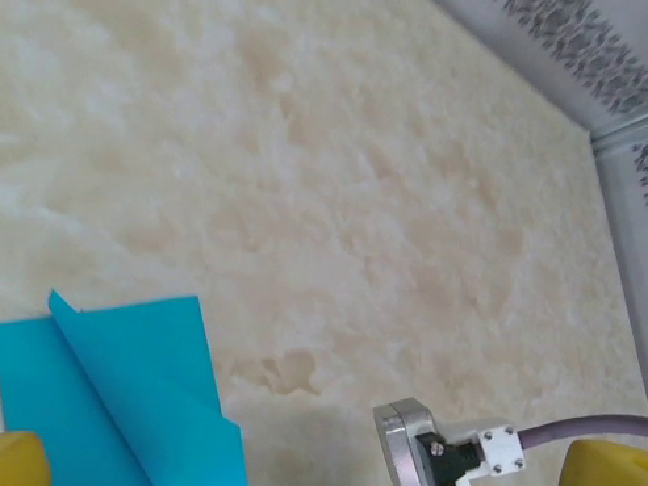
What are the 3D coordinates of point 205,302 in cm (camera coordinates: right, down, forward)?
(-6.4, 3.3, 27.7)

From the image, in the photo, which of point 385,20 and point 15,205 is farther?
point 385,20

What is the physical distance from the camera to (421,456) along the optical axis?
0.218m

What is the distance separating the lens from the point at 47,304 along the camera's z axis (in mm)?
218

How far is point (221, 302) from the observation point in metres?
0.284

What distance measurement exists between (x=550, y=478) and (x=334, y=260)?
297mm

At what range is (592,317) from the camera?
630 mm

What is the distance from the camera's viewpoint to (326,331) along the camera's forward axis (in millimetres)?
330

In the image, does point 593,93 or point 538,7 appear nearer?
point 538,7

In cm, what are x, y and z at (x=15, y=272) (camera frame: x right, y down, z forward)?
(-13.4, 1.3, 21.7)

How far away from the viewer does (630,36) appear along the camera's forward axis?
68.4 centimetres

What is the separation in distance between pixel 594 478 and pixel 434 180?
408mm

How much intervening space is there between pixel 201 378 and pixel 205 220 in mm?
90

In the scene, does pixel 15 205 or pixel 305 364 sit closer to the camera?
pixel 15 205

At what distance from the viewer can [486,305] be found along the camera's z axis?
474 millimetres

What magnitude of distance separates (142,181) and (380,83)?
26.3cm

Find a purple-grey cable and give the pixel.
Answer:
(624,426)

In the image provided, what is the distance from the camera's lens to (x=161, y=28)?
31.6cm
